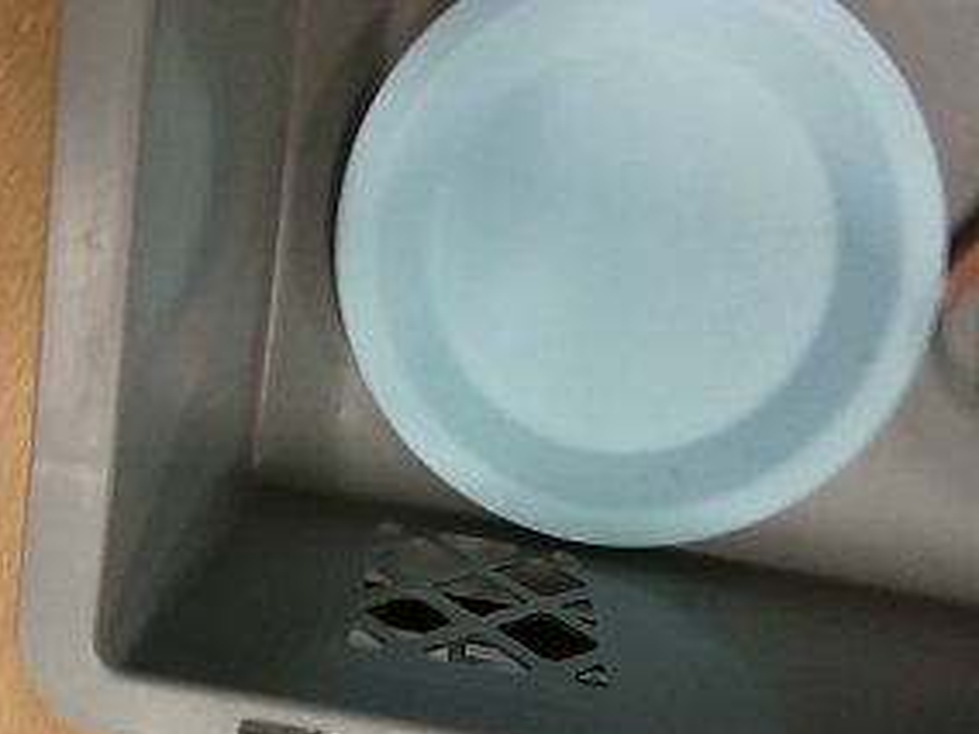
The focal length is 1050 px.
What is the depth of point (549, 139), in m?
0.297
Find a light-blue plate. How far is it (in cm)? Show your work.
Pixel: (639, 249)
Opposite edges: (339, 272), (939, 272)
Size in the image = 939 - 339 = 600 px
Actual size: about 16.5 cm
Distance from the camera = focal length * actual size / size in the image = 1050 * 16.5 / 600 = 28.9 cm
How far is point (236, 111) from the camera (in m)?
0.244
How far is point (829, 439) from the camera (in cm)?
29.9
